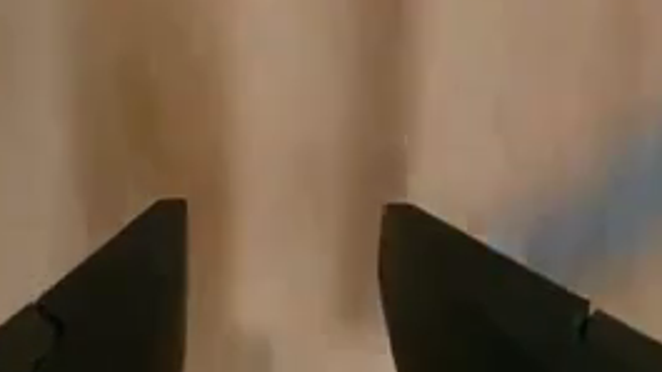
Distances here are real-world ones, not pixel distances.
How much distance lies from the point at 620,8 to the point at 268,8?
0.089 m

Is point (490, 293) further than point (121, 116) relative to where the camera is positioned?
No

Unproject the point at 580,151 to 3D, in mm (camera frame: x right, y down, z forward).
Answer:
(61, -9, 213)

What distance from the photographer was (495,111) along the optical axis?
20.7 centimetres

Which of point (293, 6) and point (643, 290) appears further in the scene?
point (643, 290)

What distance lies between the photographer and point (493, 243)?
210 mm

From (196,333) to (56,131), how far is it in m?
0.059

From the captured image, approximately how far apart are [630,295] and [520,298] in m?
0.150

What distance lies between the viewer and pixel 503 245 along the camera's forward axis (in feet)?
0.692

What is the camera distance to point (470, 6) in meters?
0.204

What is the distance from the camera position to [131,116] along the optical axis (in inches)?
7.44

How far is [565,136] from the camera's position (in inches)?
8.33

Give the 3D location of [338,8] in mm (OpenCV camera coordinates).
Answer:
(1, -43, 197)

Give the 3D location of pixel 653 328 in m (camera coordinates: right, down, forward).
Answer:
(0.080, 0.035, 0.221)

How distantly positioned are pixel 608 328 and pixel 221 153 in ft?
0.426

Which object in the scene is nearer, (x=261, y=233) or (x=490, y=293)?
(x=490, y=293)

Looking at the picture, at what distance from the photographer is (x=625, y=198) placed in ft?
0.709

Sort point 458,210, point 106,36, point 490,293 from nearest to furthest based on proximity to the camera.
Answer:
point 490,293, point 106,36, point 458,210

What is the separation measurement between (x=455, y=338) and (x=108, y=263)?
3.6cm

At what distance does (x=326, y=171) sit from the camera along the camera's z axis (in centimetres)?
20.0

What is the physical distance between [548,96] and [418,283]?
0.128m

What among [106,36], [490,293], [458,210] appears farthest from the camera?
[458,210]

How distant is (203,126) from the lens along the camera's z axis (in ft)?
0.633
